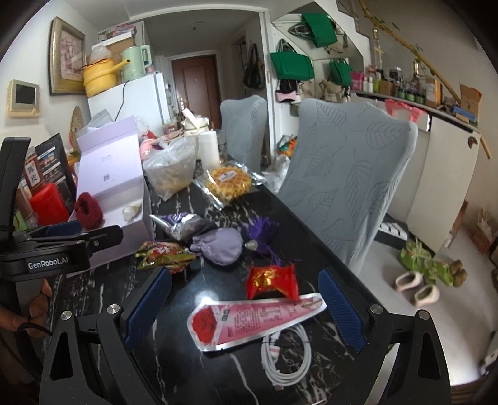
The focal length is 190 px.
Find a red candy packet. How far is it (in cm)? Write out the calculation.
Location: (267, 279)
Edge pixels: (245, 284), (297, 281)
Apparent span = sqrt((297 - 245)**2 + (284 - 281)**2) = 52 px
Actual span ~ 6.1 cm
Depth = focal length * actual span / apparent span = 190 * 6.1 / 52 = 22.3 cm
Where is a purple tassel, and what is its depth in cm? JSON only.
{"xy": [261, 232], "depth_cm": 30.9}
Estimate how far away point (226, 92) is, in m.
3.241
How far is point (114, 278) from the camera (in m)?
0.256
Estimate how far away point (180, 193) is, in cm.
47.2
